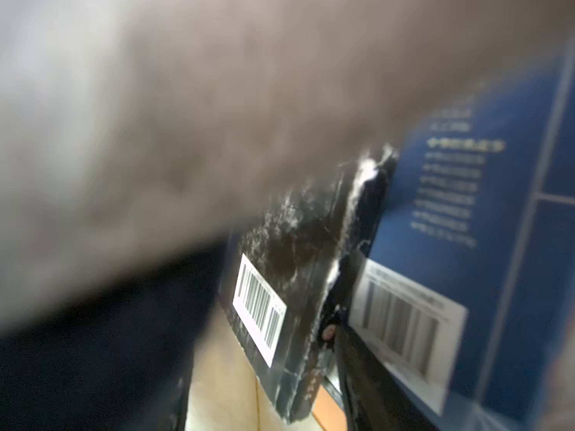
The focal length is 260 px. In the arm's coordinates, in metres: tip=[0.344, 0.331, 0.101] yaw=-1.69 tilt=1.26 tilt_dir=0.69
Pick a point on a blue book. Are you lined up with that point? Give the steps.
Blue book: at (498, 217)
Where the gripper would land, going straight down: (285, 340)
Offset right in the image ~ 0.061 m
Offset up in the image ~ 0.037 m
Image right, in the arm's axes = (cos(yaw), sin(yaw)) = (cos(-1.69), sin(-1.69)) = (-0.119, -0.993)
Image up, in the arm's axes = (-sin(yaw), cos(yaw)) = (0.993, -0.119)
Move = offset right * image right + offset up * image up = 0.061 * (-0.119, -0.993) + 0.037 * (0.993, -0.119) = (0.029, -0.065) m
Goal = tip + move = (0.344, 0.331) + (0.029, -0.065) = (0.373, 0.266) m
Length of the move = sqrt(0.029**2 + (-0.065)**2) = 0.071 m
Lined up (within 0.02 m)? 0.071 >= 0.02, so no
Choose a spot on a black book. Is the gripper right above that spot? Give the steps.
Black book: at (298, 280)
Where the gripper would land, going straight down: (285, 340)
Offset right in the image ~ 0.006 m
Offset up in the image ~ 0.021 m
Image right, in the arm's axes = (cos(yaw), sin(yaw)) = (cos(-1.69), sin(-1.69)) = (-0.119, -0.993)
Image up, in the arm's axes = (-sin(yaw), cos(yaw)) = (0.993, -0.119)
Move = offset right * image right + offset up * image up = 0.006 * (-0.119, -0.993) + 0.021 * (0.993, -0.119) = (0.020, -0.008) m
Goal = tip + move = (0.344, 0.331) + (0.020, -0.008) = (0.364, 0.323) m
Length of the move = sqrt(0.020**2 + (-0.008)**2) = 0.022 m
Lined up (within 0.02 m)? 0.022 >= 0.02, so no
